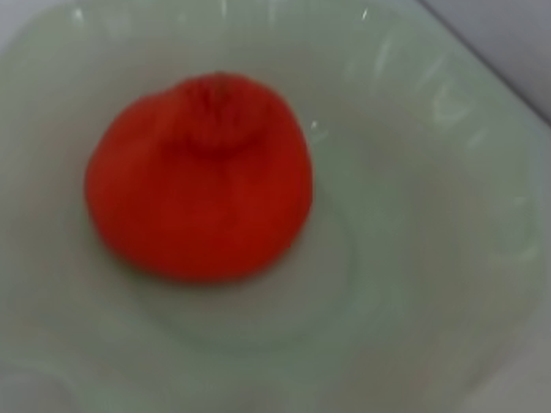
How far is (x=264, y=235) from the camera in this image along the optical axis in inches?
13.76

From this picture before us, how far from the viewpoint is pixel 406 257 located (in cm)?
38.0

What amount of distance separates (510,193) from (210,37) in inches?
5.50

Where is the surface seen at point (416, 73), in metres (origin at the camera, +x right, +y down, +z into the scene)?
(0.058, -0.055, 0.392)

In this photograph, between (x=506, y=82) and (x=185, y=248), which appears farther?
(x=506, y=82)

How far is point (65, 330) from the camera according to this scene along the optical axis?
0.359 meters

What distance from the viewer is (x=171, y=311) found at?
1.189 ft

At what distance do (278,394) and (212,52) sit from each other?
14.6 cm

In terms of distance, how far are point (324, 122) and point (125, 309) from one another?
0.115 m

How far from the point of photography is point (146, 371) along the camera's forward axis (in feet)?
1.151

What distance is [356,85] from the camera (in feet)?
1.323

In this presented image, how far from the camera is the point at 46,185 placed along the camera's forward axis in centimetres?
37.0

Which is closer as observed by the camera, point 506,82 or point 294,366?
point 294,366

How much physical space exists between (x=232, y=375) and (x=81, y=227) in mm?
83

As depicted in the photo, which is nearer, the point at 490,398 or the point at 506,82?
the point at 490,398

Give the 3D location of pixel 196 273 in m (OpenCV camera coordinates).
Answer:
(-0.028, 0.024, 0.350)

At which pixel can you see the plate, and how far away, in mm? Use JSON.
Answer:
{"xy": [452, 267], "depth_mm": 378}

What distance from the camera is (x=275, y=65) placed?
1.337ft
